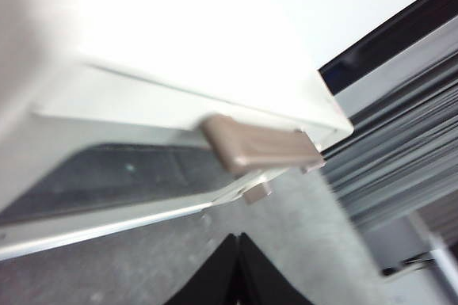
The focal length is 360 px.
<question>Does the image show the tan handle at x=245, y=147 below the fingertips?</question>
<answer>no</answer>
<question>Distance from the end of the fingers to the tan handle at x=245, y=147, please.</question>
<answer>about 5.3 cm</answer>
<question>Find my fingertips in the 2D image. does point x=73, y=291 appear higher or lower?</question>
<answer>lower</answer>
